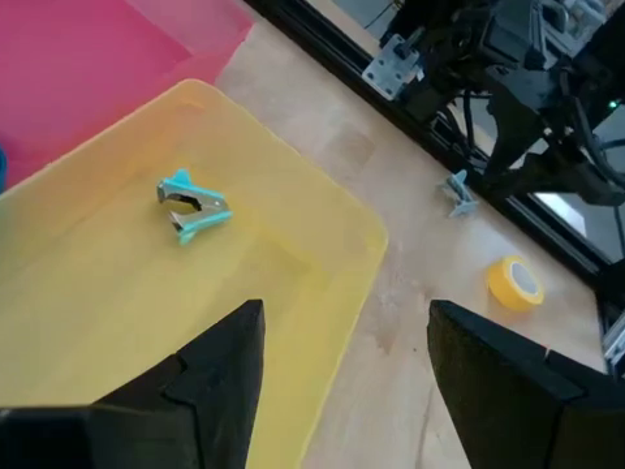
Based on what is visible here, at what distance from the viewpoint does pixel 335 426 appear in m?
0.284

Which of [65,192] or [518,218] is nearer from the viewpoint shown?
[65,192]

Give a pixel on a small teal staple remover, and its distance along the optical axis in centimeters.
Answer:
(193, 207), 31.5 centimeters

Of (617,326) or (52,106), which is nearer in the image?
(52,106)

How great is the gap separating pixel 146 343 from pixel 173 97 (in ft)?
0.542

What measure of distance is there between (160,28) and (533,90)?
1.138ft

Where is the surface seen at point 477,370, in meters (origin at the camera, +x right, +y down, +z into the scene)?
(0.032, 0.026, 0.082)

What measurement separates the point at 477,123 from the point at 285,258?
1.401 ft

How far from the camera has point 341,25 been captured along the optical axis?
60.3 centimetres

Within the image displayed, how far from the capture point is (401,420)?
314 millimetres

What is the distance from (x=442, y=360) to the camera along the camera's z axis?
0.097m

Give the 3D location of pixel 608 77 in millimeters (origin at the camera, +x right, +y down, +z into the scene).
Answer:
(238, -126, 342)

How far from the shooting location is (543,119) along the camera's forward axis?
0.348 metres

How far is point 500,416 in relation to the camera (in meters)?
0.074

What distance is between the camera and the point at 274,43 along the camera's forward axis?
508 mm

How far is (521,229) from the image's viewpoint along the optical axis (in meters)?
0.569

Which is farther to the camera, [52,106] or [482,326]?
[52,106]

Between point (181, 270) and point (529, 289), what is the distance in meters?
0.365
